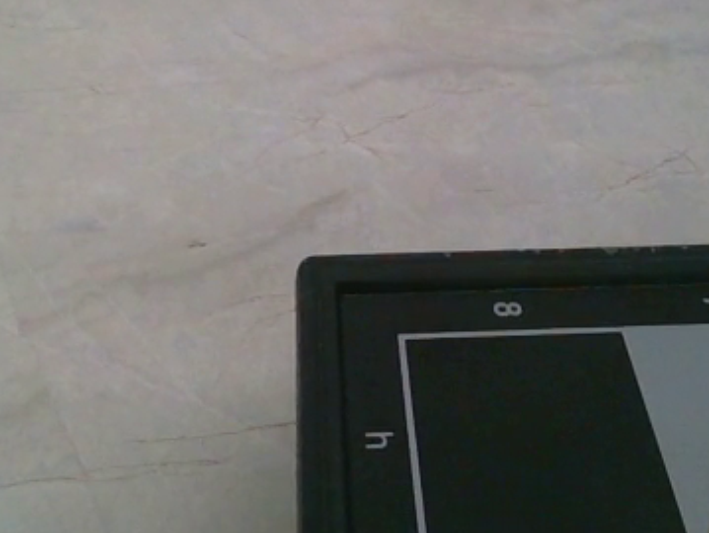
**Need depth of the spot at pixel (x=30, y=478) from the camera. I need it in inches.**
6.6

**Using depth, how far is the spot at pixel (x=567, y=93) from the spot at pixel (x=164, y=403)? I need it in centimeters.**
16.0

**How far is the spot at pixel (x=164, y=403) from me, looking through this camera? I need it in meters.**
0.179

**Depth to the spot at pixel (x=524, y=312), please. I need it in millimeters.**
147

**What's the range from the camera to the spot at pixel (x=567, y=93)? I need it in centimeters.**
25.2

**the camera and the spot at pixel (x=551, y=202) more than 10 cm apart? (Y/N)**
Y

